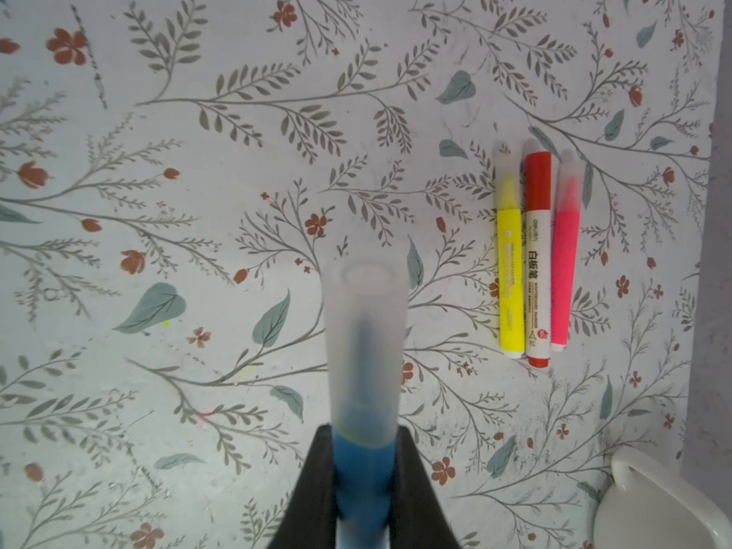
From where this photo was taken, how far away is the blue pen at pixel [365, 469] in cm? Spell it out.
seven centimetres
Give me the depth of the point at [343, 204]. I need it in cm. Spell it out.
nineteen centimetres
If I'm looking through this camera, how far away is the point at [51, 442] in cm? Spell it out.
sixteen centimetres
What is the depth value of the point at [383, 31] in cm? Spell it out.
nineteen centimetres
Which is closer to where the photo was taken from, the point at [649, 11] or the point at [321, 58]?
the point at [321, 58]
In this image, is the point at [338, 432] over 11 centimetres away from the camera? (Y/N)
N
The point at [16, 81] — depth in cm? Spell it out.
fourteen centimetres
